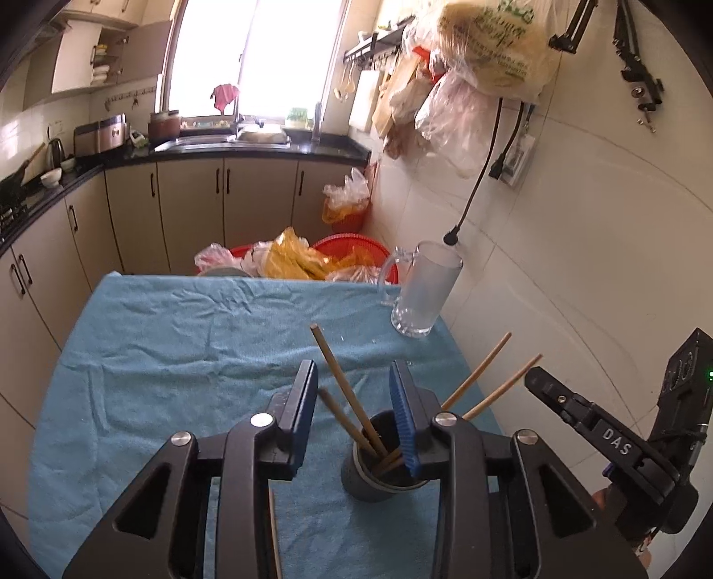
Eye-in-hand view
What's the depth of the surface at <538, 264> in this frame? A rough figure will do. 42 cm
Depth check: which is nearer the camera, the surface at <329, 515> or the surface at <361, 126>? the surface at <329, 515>
Camera-to-surface at <295, 176> range? A rough figure will do. 122 cm
Can you see whether the surface at <464, 242> or the surface at <162, 253> is farther from the camera? the surface at <162, 253>
Please verify whether the lens is less than 15 cm from the surface at <180, 414>. Answer yes or no. no
How far is the surface at <162, 253> located from the surface at <329, 515>? A rough figure will do. 158 cm
The surface at <295, 176> from the surface at <180, 414>, distance? A rough figure will do. 121 cm
